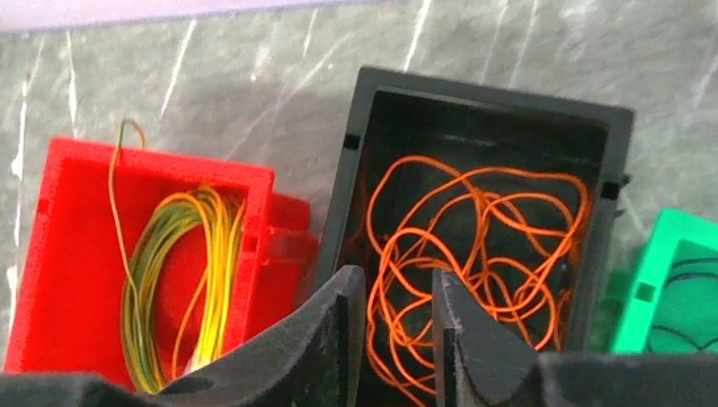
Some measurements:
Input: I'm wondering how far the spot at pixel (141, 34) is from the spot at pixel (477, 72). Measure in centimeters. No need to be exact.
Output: Roughly 22 cm
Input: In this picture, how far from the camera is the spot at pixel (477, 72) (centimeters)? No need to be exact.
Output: Roughly 32 cm
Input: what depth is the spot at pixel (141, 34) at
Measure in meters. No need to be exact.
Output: Roughly 0.38 m
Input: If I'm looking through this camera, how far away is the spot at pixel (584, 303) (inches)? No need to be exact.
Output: Roughly 9 in
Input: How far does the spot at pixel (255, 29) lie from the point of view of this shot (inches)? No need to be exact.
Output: Roughly 14 in
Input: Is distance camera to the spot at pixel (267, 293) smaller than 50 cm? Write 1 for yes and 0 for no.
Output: 1
